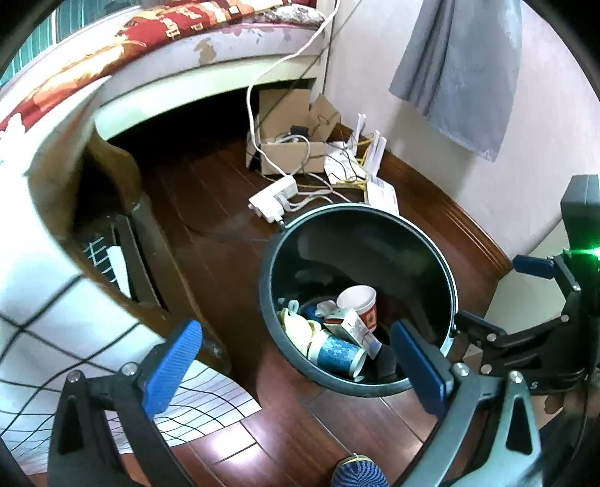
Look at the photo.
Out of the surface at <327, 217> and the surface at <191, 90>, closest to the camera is the surface at <327, 217>.
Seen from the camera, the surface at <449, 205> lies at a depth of 0.607 m.
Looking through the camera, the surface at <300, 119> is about 0.765 m away.
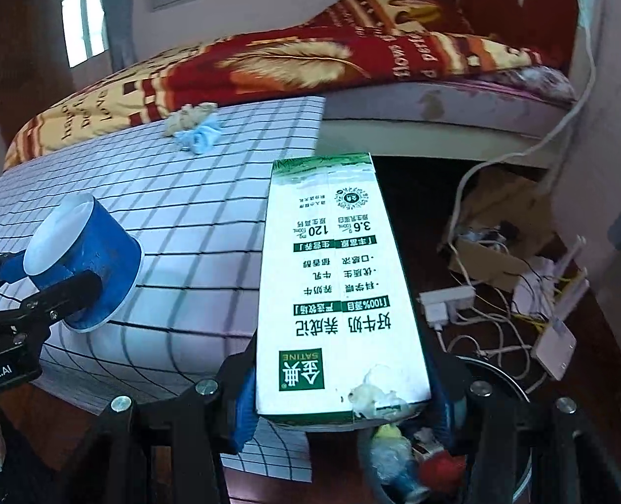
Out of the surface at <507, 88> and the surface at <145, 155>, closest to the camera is the surface at <145, 155>.
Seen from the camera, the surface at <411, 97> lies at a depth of 0.588 m.
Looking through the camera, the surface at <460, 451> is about 0.059 m away.
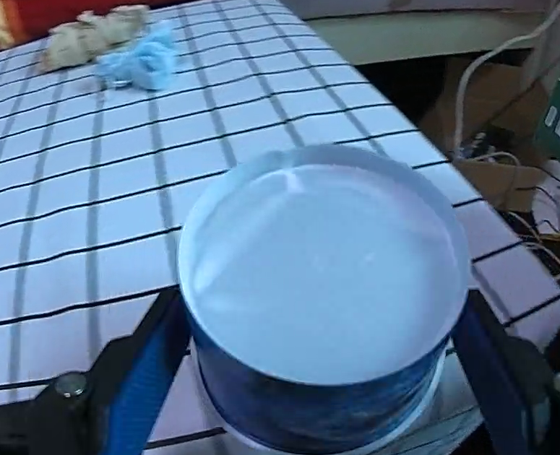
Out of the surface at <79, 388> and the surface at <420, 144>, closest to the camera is the surface at <79, 388>.
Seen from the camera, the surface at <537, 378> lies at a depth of 0.074 m.
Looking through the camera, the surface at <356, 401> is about 0.091 m away.
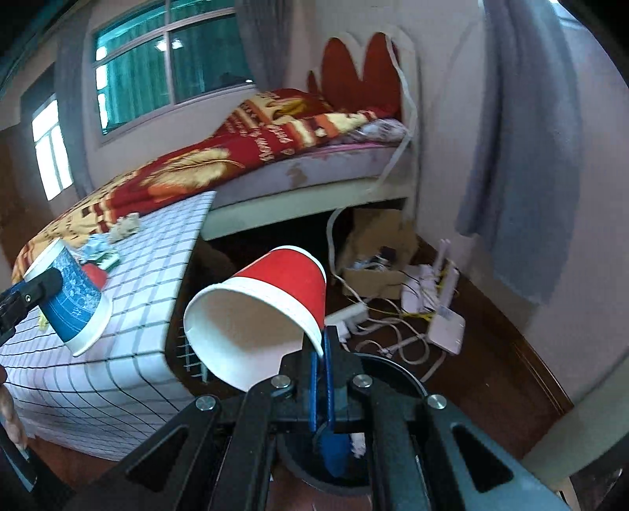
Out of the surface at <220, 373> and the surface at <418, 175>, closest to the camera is the surface at <220, 373>.
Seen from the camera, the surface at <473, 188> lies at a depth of 0.426 m.
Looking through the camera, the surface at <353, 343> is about 0.685 m away.
